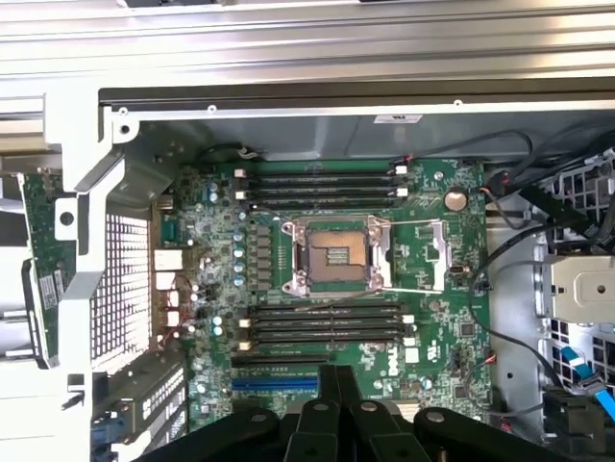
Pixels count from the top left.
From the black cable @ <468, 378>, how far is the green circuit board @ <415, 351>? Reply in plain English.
I get 5.5 cm.

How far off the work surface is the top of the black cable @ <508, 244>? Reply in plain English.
Its top is 6.8 cm up.

